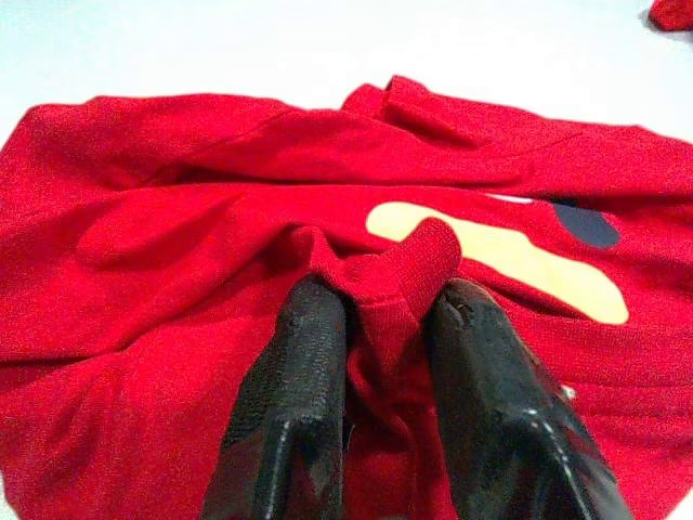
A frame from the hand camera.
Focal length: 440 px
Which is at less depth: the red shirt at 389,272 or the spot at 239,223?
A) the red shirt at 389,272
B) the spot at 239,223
A)
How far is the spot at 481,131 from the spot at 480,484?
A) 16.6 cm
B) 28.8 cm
A)
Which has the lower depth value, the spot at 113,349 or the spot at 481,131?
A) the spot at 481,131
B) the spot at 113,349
B)
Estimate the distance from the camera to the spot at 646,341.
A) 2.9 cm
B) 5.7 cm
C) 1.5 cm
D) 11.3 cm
D)
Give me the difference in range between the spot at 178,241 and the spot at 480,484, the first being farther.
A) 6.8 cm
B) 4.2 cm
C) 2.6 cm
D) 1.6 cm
A)
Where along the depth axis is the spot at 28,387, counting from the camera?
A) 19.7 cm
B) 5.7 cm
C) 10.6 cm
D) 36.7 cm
C)
